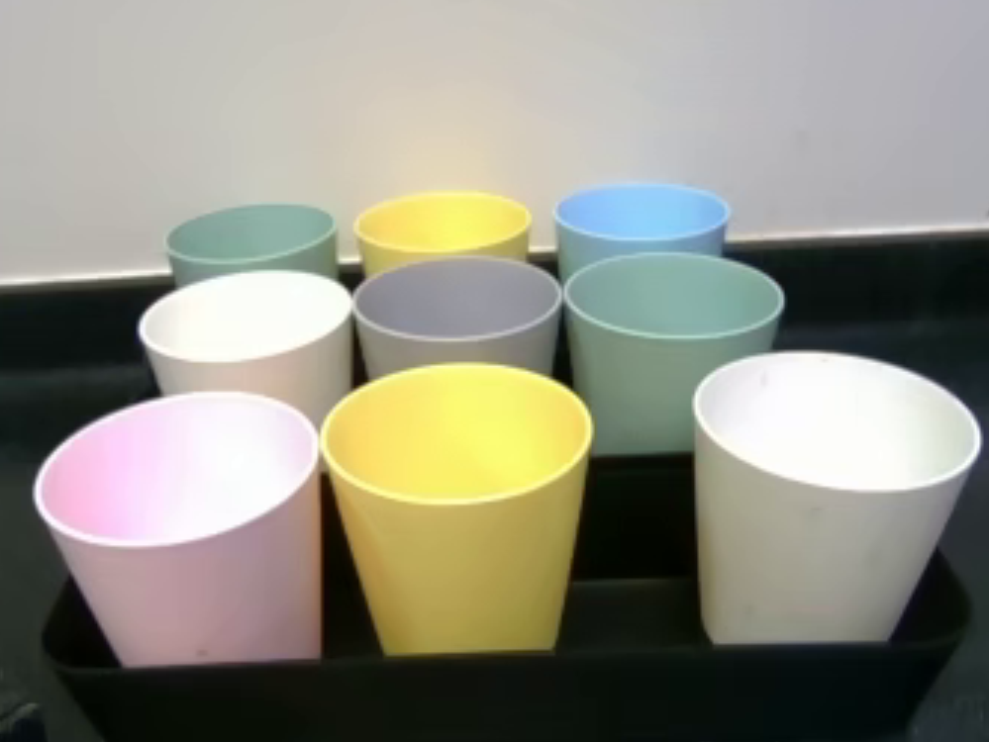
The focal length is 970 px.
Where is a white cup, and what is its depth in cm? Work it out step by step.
Position in the image: (839, 443)
Edges: (837, 354), (837, 639)
Size in the image = 639 - 354 = 285 px
Actual size ≈ 8.6 cm
Distance = focal length * actual size / size in the image = 970 * 8.6 / 285 = 29.3 cm
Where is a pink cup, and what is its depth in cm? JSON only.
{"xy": [176, 488], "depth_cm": 29.2}
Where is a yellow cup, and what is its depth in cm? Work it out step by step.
Position in the image: (455, 440)
Edges: (453, 365), (464, 650)
Size in the image = sqrt((464 - 453)^2 + (650 - 365)^2) = 285 px
Actual size ≈ 8.7 cm
Distance = focal length * actual size / size in the image = 970 * 8.7 / 285 = 29.6 cm
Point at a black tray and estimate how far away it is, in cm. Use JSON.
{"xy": [640, 684], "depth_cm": 27.3}
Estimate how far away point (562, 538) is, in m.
0.274
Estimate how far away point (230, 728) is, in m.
0.283
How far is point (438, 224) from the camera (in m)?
0.428
